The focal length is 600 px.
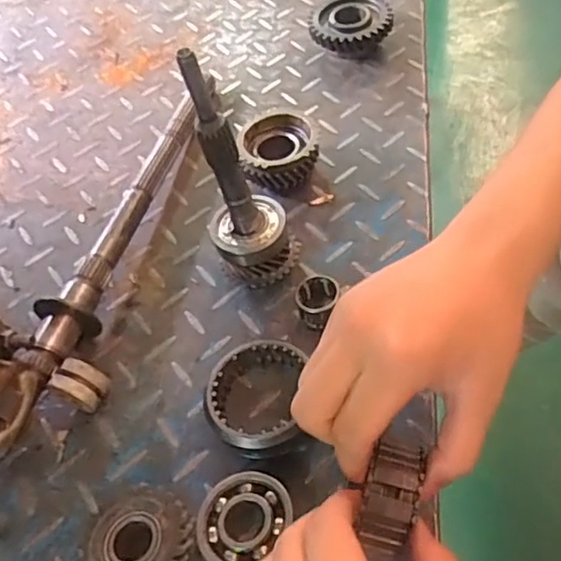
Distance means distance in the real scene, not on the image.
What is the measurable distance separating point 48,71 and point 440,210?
3.040 feet

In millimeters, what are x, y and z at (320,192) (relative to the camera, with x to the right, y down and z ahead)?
(34, -71, 482)

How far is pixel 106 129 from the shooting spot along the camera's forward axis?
22.48 inches

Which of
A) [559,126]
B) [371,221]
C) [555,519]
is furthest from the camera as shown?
[555,519]

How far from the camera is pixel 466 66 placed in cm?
155.9

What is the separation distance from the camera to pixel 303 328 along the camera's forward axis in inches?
16.05

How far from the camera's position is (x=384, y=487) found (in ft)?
0.880

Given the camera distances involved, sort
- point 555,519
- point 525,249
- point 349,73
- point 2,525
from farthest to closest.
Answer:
point 555,519 → point 349,73 → point 2,525 → point 525,249

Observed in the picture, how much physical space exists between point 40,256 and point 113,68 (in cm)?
23.3

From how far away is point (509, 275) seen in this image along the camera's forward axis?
26.7 cm

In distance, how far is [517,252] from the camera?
27.1cm

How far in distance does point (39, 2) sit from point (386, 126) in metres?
0.450

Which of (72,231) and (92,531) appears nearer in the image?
(92,531)

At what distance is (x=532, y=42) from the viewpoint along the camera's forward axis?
157.6 cm

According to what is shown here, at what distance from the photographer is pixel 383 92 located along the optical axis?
53.4 centimetres

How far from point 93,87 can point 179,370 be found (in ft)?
1.109

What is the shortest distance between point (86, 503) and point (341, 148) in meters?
0.324

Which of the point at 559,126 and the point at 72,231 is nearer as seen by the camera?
the point at 559,126

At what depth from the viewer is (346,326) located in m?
0.261

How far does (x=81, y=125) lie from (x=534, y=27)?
1462mm

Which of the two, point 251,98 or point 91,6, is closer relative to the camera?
point 251,98

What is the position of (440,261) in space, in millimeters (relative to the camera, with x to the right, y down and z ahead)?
(78, -9, 283)

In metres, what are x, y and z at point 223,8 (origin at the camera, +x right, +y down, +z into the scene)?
(-0.058, -0.292, 0.658)
